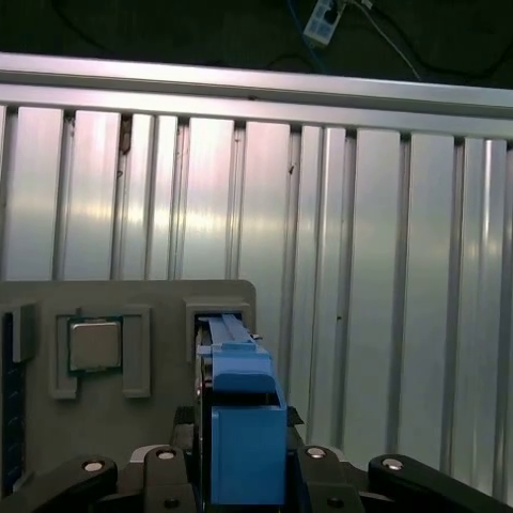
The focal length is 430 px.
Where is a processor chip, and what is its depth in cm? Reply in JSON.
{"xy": [95, 344], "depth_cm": 27.5}
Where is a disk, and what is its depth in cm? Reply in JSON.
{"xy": [235, 389], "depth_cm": 11.8}
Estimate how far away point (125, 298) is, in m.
0.283
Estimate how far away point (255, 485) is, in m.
0.113
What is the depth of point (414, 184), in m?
0.303
